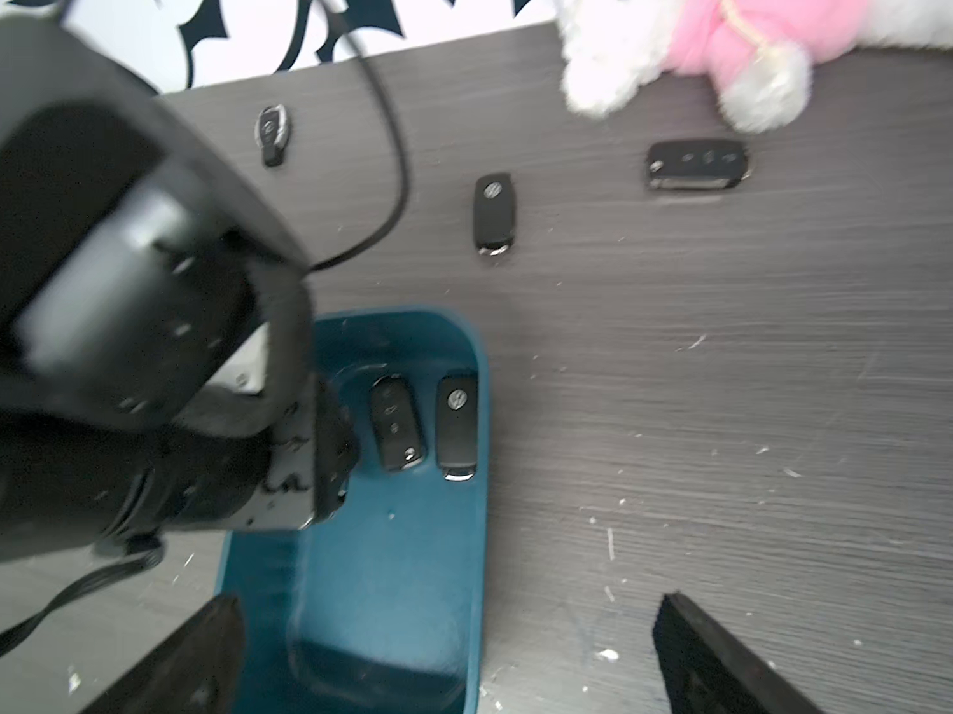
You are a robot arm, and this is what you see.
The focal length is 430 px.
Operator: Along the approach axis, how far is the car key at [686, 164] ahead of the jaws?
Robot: approximately 0.282 m
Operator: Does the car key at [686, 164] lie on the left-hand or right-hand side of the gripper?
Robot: right
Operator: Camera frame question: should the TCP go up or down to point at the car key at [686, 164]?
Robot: up
